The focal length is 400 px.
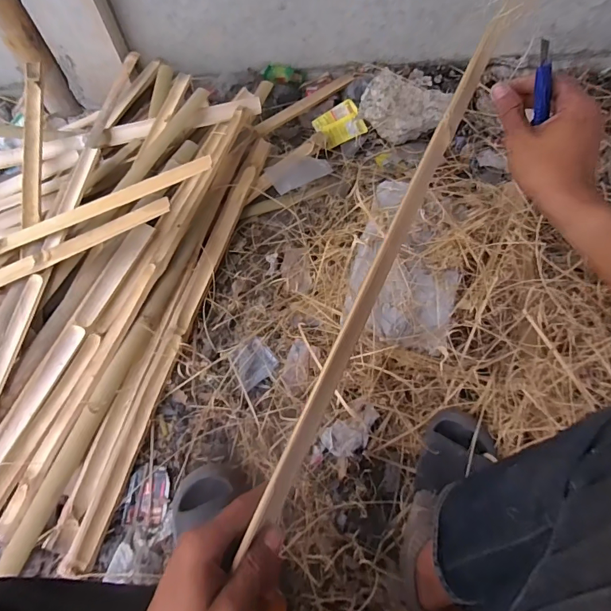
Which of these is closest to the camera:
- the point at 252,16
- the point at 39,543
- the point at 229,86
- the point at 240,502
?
the point at 240,502

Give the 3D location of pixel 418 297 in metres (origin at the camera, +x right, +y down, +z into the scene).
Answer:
(0.211, -0.021, 0.771)

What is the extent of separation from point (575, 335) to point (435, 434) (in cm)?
29.5

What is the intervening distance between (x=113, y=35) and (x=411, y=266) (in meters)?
0.912

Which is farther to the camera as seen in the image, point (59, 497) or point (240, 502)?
point (59, 497)

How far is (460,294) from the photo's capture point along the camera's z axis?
77.0cm

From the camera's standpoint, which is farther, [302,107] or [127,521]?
[302,107]

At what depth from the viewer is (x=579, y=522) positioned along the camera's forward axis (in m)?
0.346

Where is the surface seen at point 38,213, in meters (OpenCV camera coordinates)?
(-0.548, -0.193, 0.792)

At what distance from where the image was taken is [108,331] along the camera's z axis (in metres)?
0.764

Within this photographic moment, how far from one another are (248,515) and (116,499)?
50.0 cm

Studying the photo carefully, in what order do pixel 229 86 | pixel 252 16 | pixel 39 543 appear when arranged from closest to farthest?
pixel 39 543
pixel 252 16
pixel 229 86

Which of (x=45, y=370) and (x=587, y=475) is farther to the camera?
(x=45, y=370)

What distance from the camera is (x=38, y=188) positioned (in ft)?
2.617

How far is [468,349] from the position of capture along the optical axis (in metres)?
0.776

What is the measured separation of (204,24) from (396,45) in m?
0.507

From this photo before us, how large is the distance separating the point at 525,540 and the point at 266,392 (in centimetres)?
46.9

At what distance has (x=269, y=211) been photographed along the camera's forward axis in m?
0.945

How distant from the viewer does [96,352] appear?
75.6 cm

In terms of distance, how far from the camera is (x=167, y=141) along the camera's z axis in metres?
0.859

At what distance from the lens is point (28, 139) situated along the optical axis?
832 millimetres

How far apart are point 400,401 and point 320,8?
92.3 centimetres

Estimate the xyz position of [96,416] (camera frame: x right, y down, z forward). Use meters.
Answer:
(-0.372, 0.192, 0.731)
